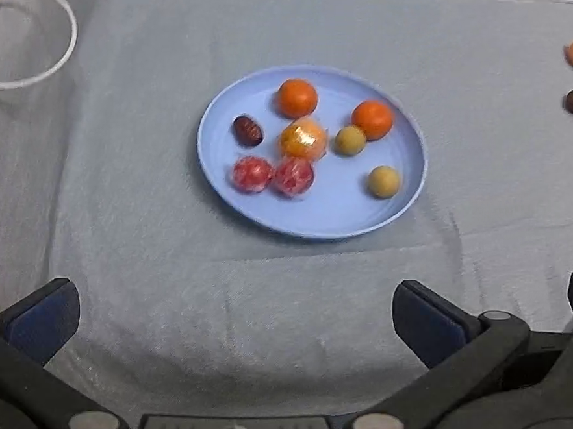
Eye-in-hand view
Distance between the dark date at [247, 130] and the light blue plate at [338, 206] please
Roughly is fine.
Answer:
4 inches.
How far into the scene is the light blue plate, counting from the camera? Roughly is fine.
Answer:
15 inches.
Edge to edge, how wide is the light blue plate? Roughly is fine.
Answer:
8 inches.
What's the camera depth reading for the orange fruit at [374, 116]? Roughly is fine.
Answer:
17 inches.
How far does the camera sit from the dark date at [247, 130]? Roughly is fine.
Answer:
17 inches.
